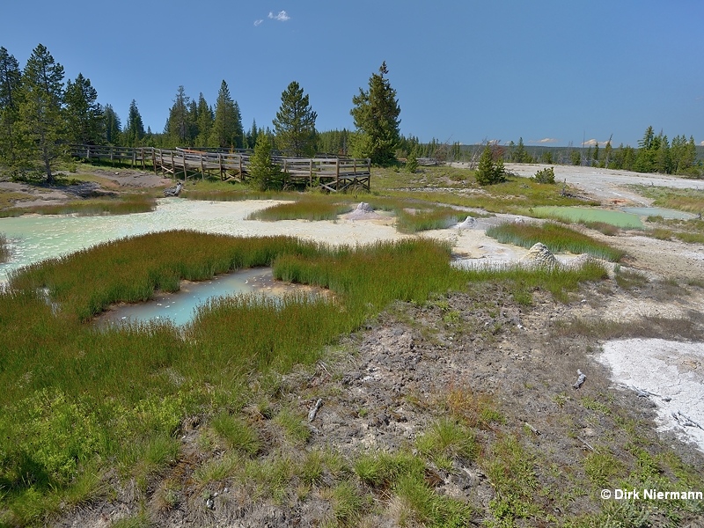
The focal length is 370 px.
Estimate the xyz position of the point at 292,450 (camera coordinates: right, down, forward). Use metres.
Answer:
(-0.62, 1.92, 3.82)

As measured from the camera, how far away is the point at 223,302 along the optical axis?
6.89 m

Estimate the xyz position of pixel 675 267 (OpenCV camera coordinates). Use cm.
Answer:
(994, 12, 1181)

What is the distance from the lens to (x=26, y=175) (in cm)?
2543

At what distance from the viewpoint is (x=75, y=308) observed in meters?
6.73

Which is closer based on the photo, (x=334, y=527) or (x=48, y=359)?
(x=334, y=527)

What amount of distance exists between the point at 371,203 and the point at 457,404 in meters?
17.8

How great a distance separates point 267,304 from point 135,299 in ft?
10.4

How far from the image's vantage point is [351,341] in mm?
6152

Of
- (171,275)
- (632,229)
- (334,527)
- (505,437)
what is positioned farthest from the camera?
(632,229)

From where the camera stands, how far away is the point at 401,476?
11.5 ft

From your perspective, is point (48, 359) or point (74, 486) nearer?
point (74, 486)

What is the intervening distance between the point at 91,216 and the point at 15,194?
858 centimetres

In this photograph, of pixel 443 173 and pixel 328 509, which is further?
pixel 443 173

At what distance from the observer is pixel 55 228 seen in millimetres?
14794

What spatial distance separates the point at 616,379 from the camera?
213 inches

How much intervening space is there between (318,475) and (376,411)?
47.2 inches

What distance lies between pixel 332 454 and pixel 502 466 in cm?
170

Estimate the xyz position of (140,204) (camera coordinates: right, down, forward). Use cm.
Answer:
(-1180, -331, 2032)

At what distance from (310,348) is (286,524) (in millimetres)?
2732

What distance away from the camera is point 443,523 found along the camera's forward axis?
317 cm

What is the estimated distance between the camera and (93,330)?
599 cm

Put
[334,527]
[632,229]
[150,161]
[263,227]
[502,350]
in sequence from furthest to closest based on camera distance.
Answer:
1. [150,161]
2. [632,229]
3. [263,227]
4. [502,350]
5. [334,527]
